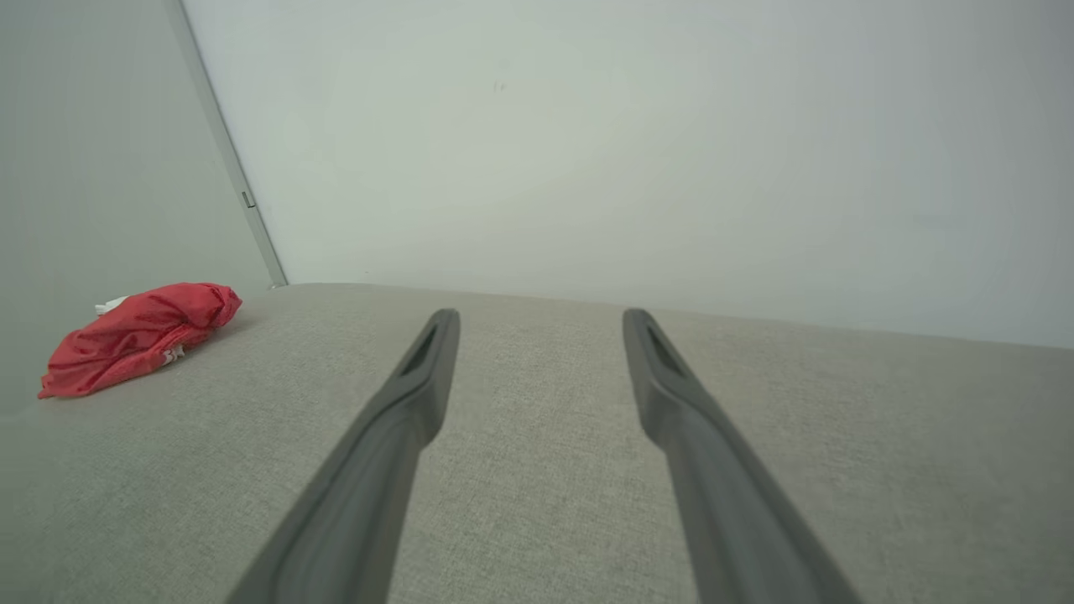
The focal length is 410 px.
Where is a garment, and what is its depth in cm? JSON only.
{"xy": [135, 335], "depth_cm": 41.6}
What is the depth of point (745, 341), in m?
0.371
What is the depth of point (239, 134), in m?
0.841
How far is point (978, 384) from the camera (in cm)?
29.0
